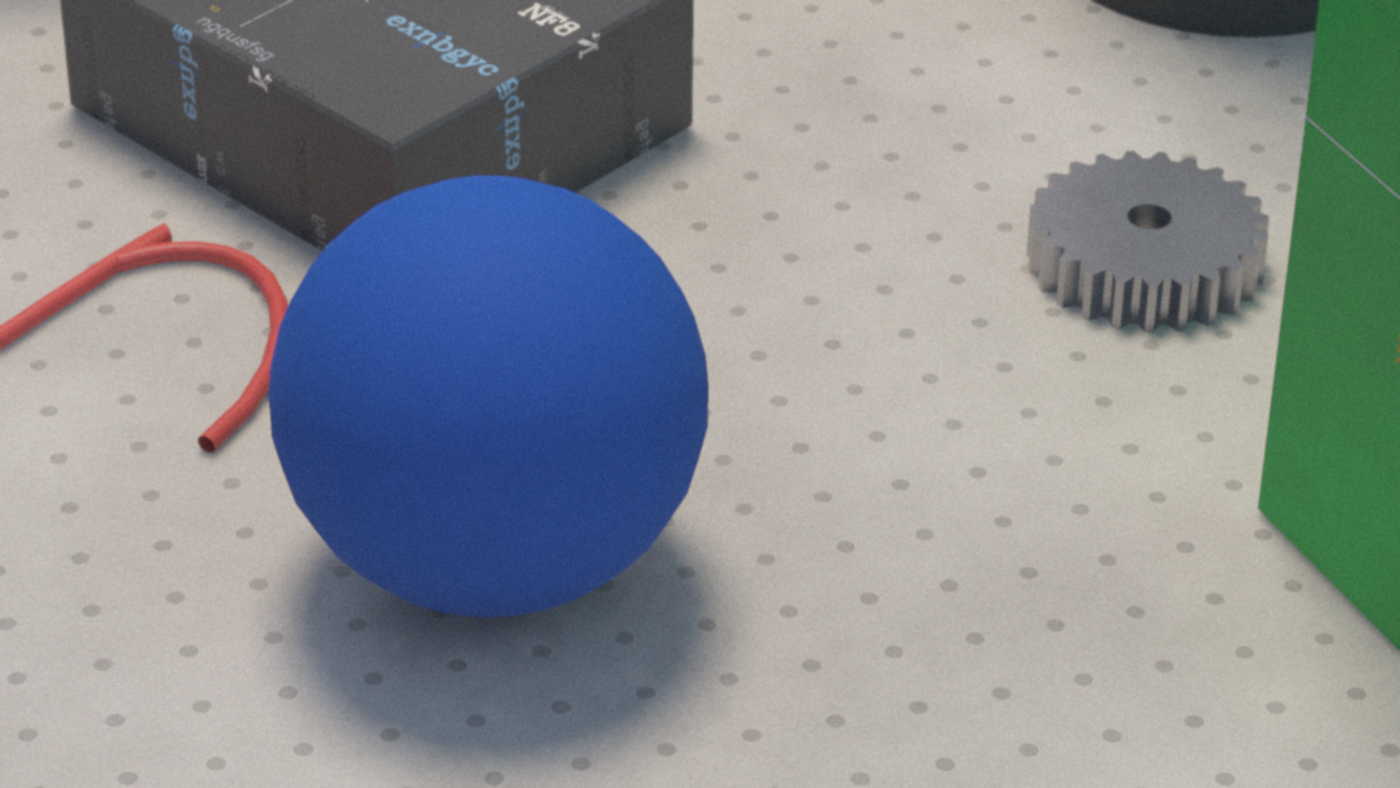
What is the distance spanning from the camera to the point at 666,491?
1.938 ft

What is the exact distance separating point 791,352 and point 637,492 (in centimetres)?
9.2

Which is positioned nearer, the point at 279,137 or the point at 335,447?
the point at 335,447

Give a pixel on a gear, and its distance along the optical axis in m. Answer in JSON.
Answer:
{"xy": [1147, 241], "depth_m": 0.680}

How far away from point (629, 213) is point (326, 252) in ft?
0.379

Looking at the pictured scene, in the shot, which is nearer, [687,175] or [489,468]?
[489,468]

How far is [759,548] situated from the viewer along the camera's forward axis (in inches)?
24.74

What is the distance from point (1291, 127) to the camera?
2.384 ft

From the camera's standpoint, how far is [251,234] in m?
0.696

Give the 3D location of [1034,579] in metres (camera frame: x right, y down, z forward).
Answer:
(0.052, 0.029, 0.623)

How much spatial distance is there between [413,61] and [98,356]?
74 millimetres

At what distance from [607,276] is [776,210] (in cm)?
12.5

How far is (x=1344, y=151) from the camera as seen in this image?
58.5 centimetres

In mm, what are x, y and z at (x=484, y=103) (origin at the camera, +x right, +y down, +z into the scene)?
(-37, -49, 675)

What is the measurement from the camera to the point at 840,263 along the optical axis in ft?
2.267

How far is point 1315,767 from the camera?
23.20 inches

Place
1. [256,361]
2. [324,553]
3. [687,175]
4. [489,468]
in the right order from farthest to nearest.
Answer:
[687,175]
[256,361]
[324,553]
[489,468]

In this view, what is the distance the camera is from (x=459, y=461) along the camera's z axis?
0.572m
